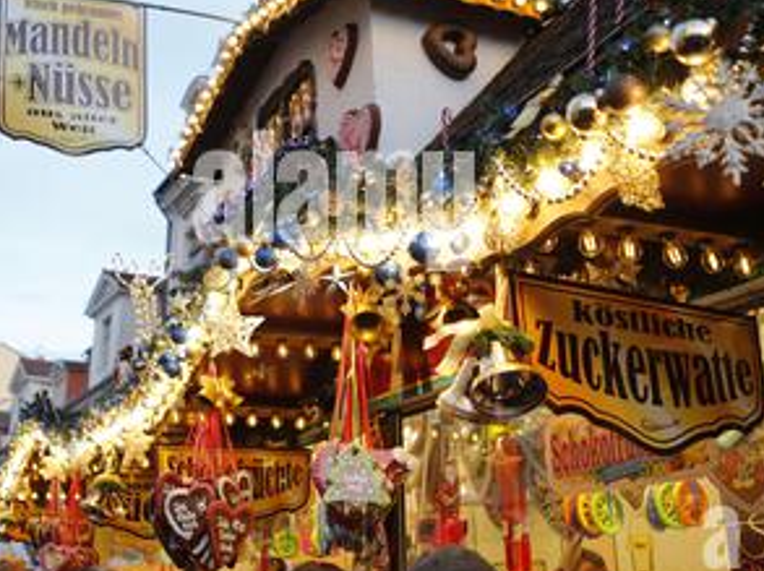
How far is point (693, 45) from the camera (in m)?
3.76
